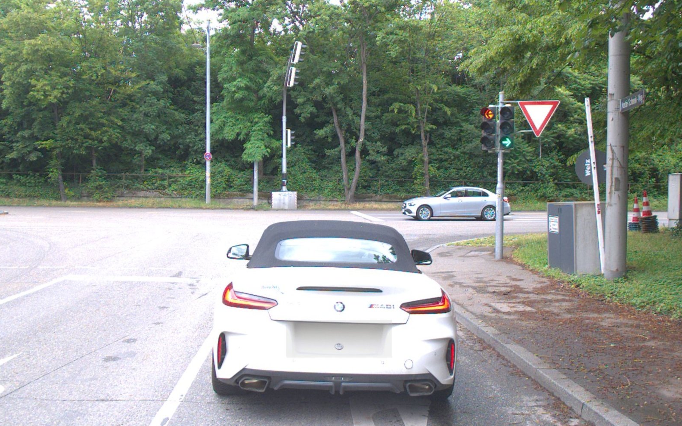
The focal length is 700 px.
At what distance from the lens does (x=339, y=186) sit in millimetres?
41171

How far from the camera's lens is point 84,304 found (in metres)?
9.21

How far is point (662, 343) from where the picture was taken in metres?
7.07

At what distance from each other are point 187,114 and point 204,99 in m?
1.45

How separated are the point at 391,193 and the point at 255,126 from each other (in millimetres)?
8894

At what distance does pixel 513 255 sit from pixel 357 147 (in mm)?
24755

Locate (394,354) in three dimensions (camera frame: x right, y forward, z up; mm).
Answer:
(349, 4597, -886)

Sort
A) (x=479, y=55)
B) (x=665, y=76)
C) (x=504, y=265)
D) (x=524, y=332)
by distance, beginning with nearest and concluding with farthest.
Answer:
(x=524, y=332) < (x=504, y=265) < (x=665, y=76) < (x=479, y=55)

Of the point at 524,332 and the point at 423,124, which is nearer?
the point at 524,332

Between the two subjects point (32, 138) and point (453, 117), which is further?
point (453, 117)

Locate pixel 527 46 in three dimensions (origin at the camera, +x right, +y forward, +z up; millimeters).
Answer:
(4393, 16482, 3750)

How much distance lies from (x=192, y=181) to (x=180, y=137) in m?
4.30

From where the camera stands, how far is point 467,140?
137 feet

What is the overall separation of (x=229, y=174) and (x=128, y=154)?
6.20m

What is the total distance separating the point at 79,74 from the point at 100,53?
433 cm

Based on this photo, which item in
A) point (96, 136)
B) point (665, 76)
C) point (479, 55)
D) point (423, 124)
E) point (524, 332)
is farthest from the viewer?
point (423, 124)

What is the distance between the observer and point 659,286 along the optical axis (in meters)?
10.2

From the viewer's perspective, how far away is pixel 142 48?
38.7 metres

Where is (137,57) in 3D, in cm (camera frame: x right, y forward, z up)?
(-1153, 3896, 842)

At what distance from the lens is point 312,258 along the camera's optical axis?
17.8ft

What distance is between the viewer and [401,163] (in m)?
41.6

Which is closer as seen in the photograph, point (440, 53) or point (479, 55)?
point (479, 55)

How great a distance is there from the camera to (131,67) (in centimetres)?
3925
